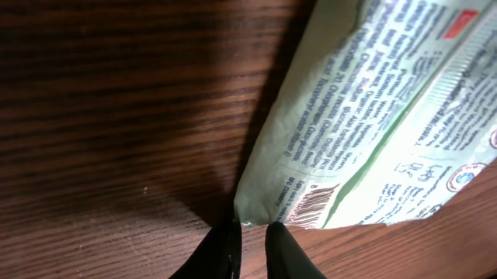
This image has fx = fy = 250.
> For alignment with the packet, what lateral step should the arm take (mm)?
38 millimetres to the right.
